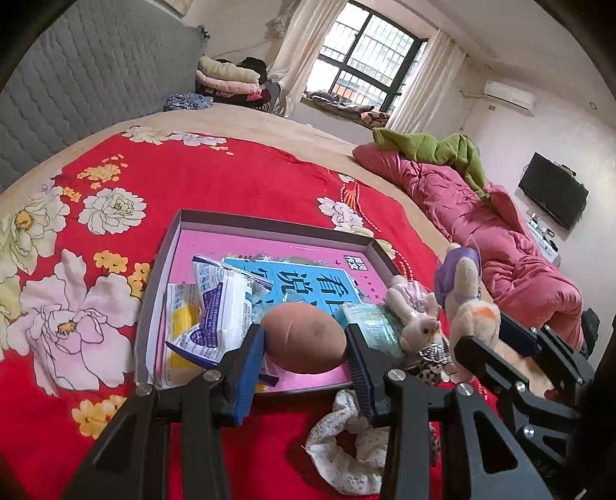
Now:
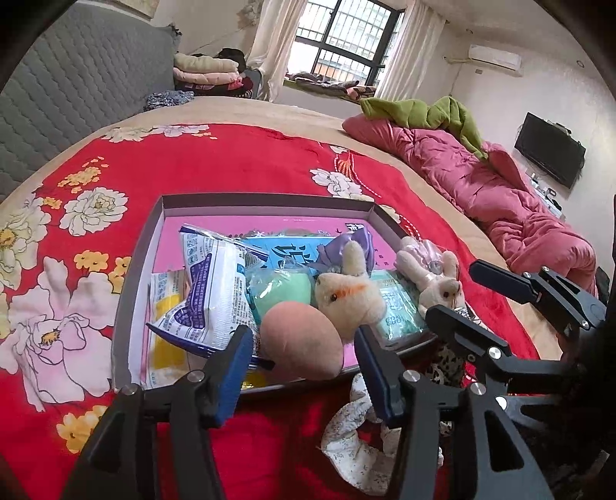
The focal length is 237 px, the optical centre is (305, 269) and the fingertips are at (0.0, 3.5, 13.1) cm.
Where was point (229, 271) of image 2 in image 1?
[238, 298]
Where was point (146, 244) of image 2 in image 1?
[164, 256]
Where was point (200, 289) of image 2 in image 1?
[213, 313]
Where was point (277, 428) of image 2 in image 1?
[269, 430]
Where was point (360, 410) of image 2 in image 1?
[340, 419]
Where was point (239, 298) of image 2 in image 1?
[247, 321]
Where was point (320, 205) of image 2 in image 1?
[323, 236]
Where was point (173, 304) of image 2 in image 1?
[189, 321]
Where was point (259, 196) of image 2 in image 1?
[269, 222]
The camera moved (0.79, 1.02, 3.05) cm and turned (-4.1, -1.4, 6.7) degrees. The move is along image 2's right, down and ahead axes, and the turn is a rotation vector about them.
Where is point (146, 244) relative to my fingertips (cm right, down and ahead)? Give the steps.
In image 1: (164, 256)
Lens distortion: too large to triangulate
Depth ≈ 18.1 cm
Right of the camera ≈ -14.6 cm
Down from the camera ≈ -2.3 cm
Offset = (right, down, depth) - fingertips = (-14.6, -2.3, 18.1) - (0.0, 3.5, 13.1) = (-14.6, -5.8, 5.0) cm
Between the fingers? no
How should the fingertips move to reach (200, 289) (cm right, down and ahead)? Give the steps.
In image 1: (213, 313)
Lens distortion: too large to triangulate
Depth ≈ 12.5 cm
Right of the camera ≈ -5.9 cm
Down from the camera ≈ 1.2 cm
Offset = (right, down, depth) - fingertips = (-5.9, 1.2, 12.5) - (0.0, 3.5, 13.1) = (-5.9, -2.3, -0.6) cm
Between the fingers? no
